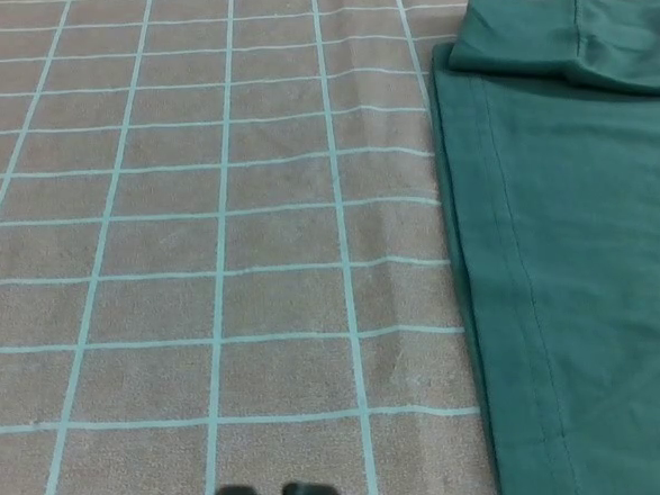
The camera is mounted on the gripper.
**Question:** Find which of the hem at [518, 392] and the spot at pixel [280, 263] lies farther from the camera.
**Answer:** The spot at pixel [280, 263].

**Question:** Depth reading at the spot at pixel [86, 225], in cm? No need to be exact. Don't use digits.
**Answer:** Forty centimetres.

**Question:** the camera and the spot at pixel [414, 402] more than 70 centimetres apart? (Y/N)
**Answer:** N.

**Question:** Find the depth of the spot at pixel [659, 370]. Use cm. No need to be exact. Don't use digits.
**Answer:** Thirty-three centimetres.

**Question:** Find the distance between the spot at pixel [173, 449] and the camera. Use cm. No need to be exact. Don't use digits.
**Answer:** Thirty centimetres.

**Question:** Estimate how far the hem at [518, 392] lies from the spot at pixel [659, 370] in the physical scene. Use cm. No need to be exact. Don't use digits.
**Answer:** Five centimetres.

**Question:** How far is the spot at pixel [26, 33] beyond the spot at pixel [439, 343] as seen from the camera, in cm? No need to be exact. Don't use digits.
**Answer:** Twenty-one centimetres.

